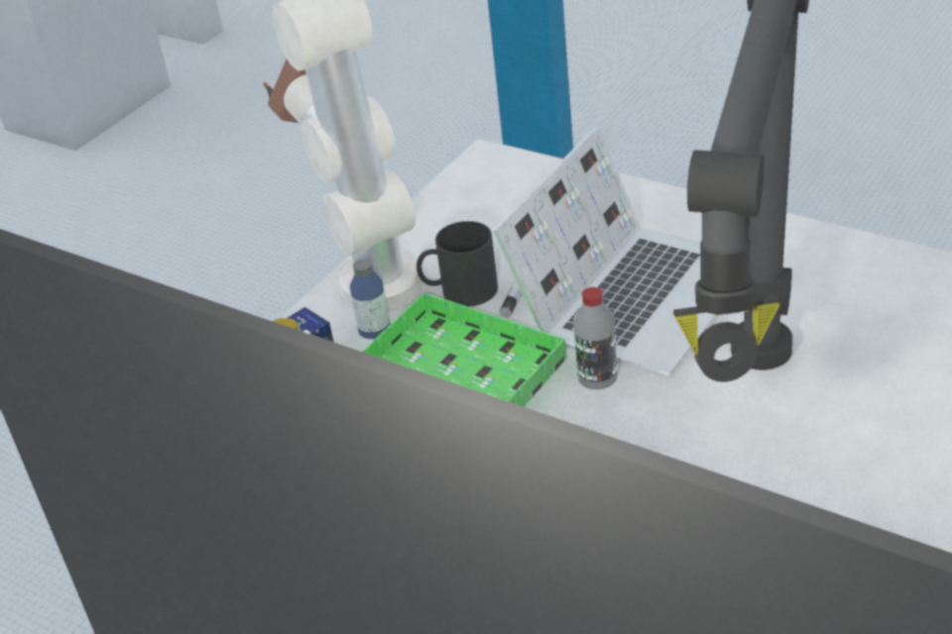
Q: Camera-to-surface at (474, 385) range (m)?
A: 2.10 m.
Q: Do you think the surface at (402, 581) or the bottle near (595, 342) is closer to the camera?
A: The surface at (402, 581).
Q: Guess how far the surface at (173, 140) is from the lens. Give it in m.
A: 4.32 m.
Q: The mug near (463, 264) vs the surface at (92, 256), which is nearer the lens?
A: The mug near (463, 264).
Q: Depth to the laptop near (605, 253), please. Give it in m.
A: 2.28 m.
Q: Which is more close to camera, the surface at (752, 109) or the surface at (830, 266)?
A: The surface at (752, 109).
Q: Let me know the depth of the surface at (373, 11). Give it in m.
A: 4.89 m.
